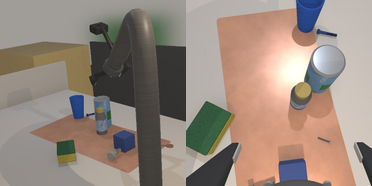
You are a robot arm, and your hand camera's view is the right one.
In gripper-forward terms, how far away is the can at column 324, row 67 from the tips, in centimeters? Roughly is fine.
17 cm more.
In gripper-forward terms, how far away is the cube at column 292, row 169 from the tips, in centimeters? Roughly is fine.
10 cm more.
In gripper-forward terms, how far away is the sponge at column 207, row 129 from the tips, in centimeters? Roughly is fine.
16 cm more.
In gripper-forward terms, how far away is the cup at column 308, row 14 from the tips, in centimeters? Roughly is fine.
30 cm more.
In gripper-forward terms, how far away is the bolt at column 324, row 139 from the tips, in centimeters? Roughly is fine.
18 cm more.
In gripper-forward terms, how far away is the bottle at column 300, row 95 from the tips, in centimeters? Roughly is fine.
15 cm more.
